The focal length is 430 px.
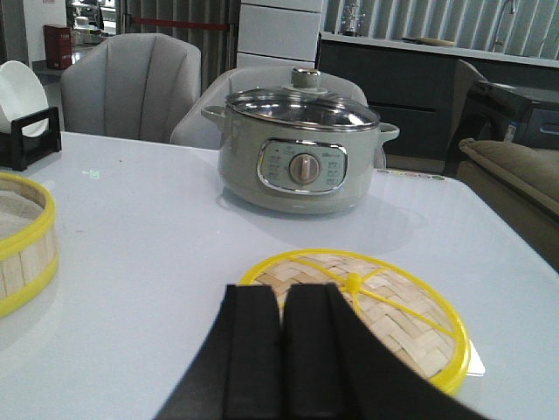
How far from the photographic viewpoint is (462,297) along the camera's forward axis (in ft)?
1.595

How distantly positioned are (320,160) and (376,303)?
232mm

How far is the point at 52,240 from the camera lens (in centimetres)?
43.3

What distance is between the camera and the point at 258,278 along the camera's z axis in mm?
435

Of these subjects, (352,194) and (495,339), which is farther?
(352,194)

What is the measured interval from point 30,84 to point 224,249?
1.567 feet

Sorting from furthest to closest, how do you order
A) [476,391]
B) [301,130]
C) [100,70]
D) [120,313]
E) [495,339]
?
[100,70], [301,130], [495,339], [120,313], [476,391]

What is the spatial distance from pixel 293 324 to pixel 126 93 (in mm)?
1577

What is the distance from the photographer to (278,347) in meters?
0.096

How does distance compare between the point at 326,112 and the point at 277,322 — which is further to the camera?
the point at 326,112

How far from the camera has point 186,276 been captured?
0.461 metres

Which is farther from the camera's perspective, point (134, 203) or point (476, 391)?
point (134, 203)

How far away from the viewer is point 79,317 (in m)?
0.387

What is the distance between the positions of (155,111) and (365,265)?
3.992 feet

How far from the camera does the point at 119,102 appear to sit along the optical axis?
1535 millimetres

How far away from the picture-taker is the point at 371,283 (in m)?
0.422

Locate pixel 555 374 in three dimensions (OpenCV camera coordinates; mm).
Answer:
(250, 156, 388)

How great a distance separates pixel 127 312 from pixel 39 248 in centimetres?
10.1

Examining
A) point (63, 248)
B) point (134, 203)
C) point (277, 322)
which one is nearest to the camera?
point (277, 322)

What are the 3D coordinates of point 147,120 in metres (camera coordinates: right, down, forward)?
(-0.460, -0.282, 1.532)

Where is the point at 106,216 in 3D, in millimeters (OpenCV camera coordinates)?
(-224, 22, 569)

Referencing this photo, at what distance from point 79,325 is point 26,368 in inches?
2.18

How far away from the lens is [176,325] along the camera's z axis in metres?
0.390
